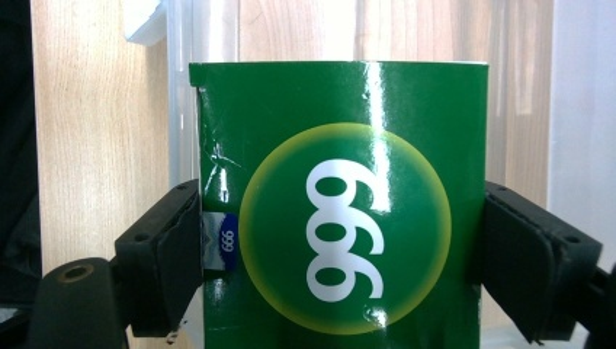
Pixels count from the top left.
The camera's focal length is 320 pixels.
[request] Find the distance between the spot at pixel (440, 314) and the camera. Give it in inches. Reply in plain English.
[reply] Somewhere near 3.2 inches.
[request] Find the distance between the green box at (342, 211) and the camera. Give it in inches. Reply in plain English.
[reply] Somewhere near 3.0 inches.
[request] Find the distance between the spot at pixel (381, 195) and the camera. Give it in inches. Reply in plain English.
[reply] Somewhere near 3.0 inches.
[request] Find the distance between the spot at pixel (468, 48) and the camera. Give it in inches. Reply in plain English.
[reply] Somewhere near 8.1 inches.
